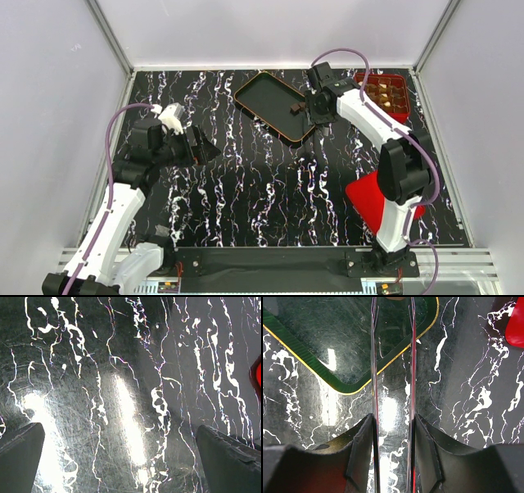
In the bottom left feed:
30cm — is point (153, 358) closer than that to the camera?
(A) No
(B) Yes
A

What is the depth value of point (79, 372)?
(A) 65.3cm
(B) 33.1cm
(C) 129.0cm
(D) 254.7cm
B

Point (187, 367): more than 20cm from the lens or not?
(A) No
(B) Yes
B

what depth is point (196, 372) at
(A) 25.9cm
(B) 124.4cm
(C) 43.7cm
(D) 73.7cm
C

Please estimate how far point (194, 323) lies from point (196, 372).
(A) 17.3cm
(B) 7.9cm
B

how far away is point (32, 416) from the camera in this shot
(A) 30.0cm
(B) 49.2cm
A

